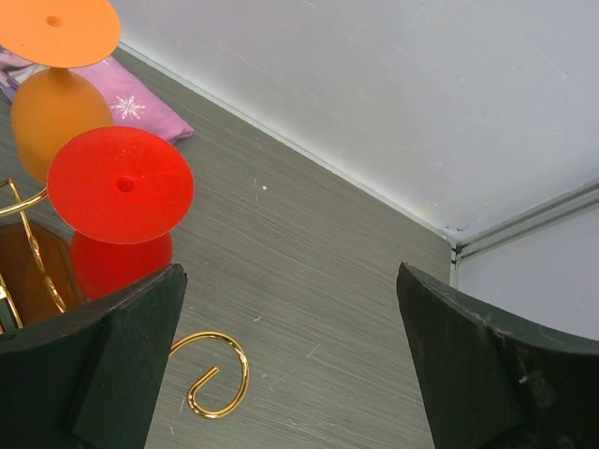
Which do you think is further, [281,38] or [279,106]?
[279,106]

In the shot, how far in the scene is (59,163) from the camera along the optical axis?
19.4 cm

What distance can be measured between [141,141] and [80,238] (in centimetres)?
9.7

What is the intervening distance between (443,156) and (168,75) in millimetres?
475

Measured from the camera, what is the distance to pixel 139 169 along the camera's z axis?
21.3cm

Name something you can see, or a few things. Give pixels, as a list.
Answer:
- red glass [120, 185]

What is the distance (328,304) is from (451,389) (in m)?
0.462

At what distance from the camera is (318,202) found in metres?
0.629

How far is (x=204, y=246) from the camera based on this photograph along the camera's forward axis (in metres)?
0.506

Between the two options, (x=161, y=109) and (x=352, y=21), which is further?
(x=161, y=109)

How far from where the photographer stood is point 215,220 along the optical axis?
530 mm

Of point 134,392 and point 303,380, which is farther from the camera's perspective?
point 303,380

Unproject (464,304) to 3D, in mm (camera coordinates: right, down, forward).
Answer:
(46, 21, 99)

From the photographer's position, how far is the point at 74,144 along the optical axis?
0.660 ft

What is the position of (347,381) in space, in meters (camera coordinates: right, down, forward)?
(0.075, 0.215, 0.517)

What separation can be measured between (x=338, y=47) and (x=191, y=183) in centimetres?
39.1

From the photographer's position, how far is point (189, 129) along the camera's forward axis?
543mm

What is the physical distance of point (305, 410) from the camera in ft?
1.558
